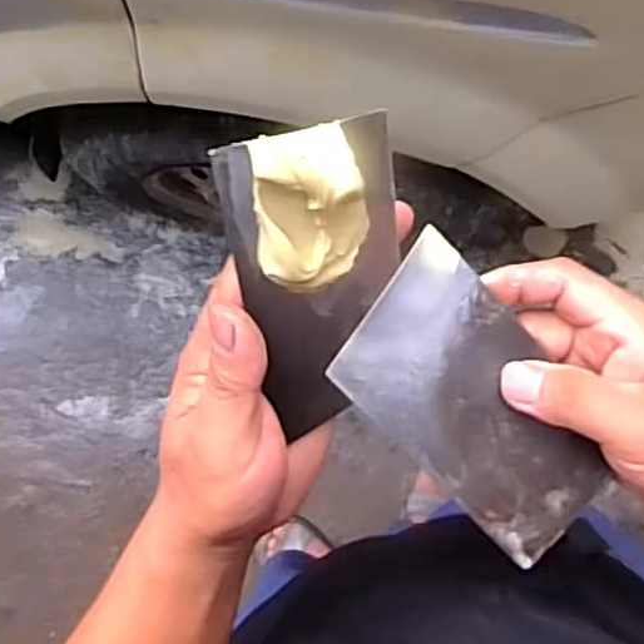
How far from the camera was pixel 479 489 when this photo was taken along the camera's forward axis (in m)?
0.34

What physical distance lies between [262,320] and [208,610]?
13.5 cm

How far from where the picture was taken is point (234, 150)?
0.24m

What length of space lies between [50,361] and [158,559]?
1.25 meters

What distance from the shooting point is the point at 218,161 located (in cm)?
24.2

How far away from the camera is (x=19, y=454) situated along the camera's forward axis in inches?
57.83

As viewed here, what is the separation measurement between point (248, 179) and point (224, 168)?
1.0cm

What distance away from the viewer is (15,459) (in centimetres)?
146.6

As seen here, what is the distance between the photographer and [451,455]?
338 mm

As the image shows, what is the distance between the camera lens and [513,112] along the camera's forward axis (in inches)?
25.93

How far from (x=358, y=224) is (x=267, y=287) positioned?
44 mm

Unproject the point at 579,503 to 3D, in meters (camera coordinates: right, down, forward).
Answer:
(0.113, 0.077, 0.353)

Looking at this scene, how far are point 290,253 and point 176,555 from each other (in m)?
0.13

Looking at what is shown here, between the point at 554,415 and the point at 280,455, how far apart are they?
112mm

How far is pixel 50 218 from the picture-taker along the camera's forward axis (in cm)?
145.5

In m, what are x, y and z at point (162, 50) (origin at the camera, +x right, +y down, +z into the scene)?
(-0.134, -0.230, 0.629)

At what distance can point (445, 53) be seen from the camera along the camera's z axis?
586 millimetres

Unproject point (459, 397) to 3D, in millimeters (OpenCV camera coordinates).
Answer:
(58, 30, 335)
